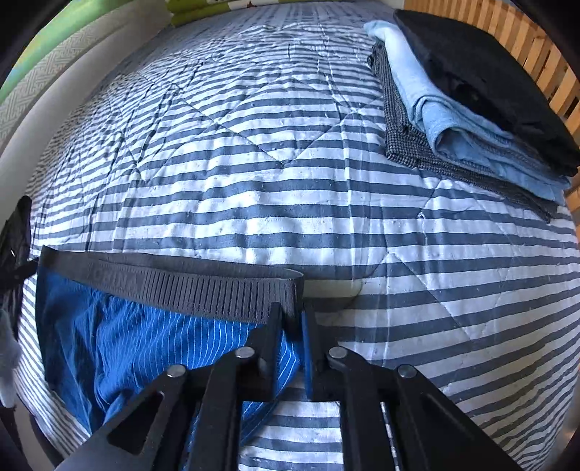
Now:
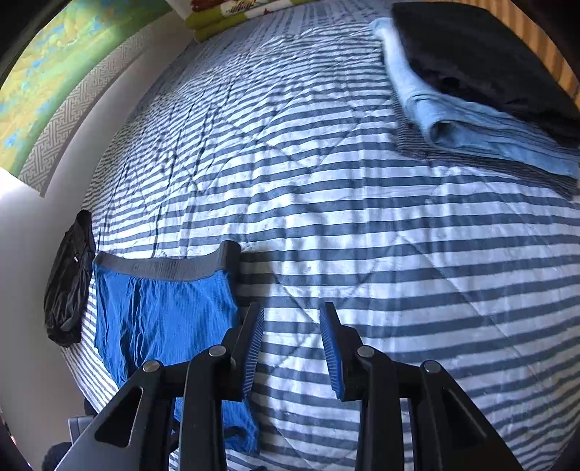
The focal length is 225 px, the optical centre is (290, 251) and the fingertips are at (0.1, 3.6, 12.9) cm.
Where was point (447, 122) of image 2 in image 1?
[457, 130]
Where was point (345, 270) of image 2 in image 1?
[323, 293]
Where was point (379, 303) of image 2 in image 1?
[366, 332]
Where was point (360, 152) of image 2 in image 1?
[345, 150]
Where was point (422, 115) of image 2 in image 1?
[432, 118]
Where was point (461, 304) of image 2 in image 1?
[454, 329]
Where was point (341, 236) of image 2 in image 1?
[319, 249]
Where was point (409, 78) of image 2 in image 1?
[419, 77]
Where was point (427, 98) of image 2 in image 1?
[439, 101]
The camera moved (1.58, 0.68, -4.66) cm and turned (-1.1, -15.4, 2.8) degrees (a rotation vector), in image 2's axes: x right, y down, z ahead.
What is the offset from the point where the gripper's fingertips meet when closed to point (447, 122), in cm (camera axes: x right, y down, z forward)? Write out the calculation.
In image 1: (457, 130)
Lens distortion: too large to triangulate
Estimated depth ~ 11.5 cm
Right of the camera ~ 11.6 cm
Down from the camera ~ -9.6 cm
Offset = (right, down, depth) - fingertips = (11.6, -9.6, 11.5) - (0.1, 3.6, 12.9) = (11.5, -13.2, -1.4) cm
Between the fingers? no
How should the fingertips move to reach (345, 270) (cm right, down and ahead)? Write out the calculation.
In image 1: (323, 293)
Lens distortion: small
Without the rotation = (323, 293) rotated by (1.1, 15.4, -2.8) degrees = (391, 288)
Disparity in x = 391 - 345 = 46 px
Pixels from centre = 391 - 290 = 101 px
Depth = (focal length * move right - pixels from centre * move ahead) / disparity = (225 * 1.58 - 101 * (-4.66)) / 46 = (355.5 - (-470.66)) / 46 = 826.16 / 46 = 18.0 cm
Right of the camera = (x - centre x) * depth / focal length = (345 - 290) * 18.0 / 225 = 4.4 cm
Down from the camera = (y - centre y) * depth / focal length = (270 - 251) * 18.0 / 225 = 1.5 cm
Offset = (right, down, depth) - fingertips = (4.4, 1.5, 18.0) - (0.1, 3.6, 12.9) = (4.3, -2.1, 5.1) cm
Between the fingers? no
